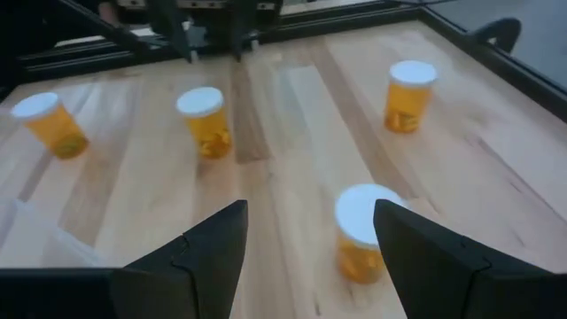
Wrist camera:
Question: 4 centimeters forward along the gripper axis — would that still leave it short of the white cap seen at x=355, y=203? True or false?
Answer: True.

Question: Which side would I find the white cap seen at x=355, y=203 on relative to my fingers, left or right?
Answer: Right.

